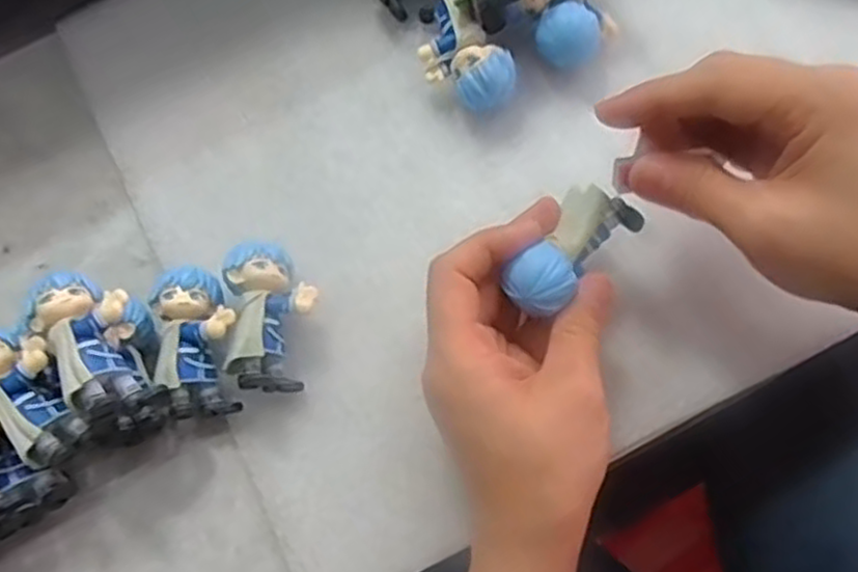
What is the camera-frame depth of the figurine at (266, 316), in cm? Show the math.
Opposite edges: (270, 243), (270, 393)
Real size parallel to the image plane ≈ 6.2 cm
Size in pixels = 393 - 243 = 150 px
Focal length ≈ 750 px
Distance from the camera = focal length * real size / size in pixels = 750 * 6.2 / 150 = 31.0 cm
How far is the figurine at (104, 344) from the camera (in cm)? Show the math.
Opposite edges: (62, 273), (146, 428)
Real size parallel to the image plane ≈ 6.5 cm
Size in pixels = sqrt((146 - 62)^2 + (428 - 273)^2) = 176 px
Distance from the camera = focal length * real size / size in pixels = 750 * 6.5 / 176 = 27.7 cm
